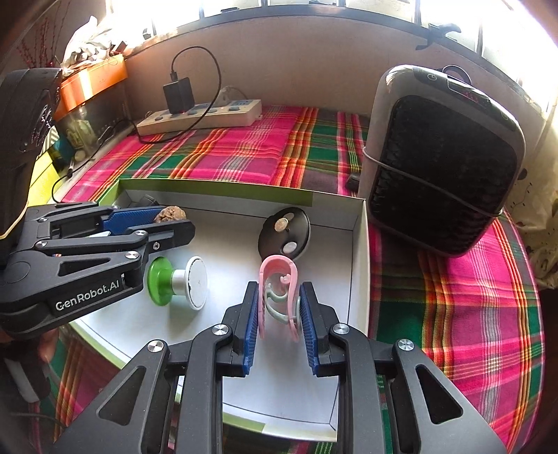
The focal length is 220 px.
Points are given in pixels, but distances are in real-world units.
Give an estimate of the distance between point [374, 245] and point [364, 226].
3.9cm.

Please estimate how far point [351, 335] lies from point [319, 213].
10.2cm.

Who's closer to the camera, point [323, 186] or point [414, 125]?
Point [414, 125].

Camera-to-point [170, 67] range?
32.9cm.

How far back is point [364, 226] relative to point [351, 335], as seen by the camera?
5.7cm.

Is distance camera to point [374, 245] smaller than 10cm?
No.

Can you tell how far point [319, 213] is from the camera?
15.8cm.

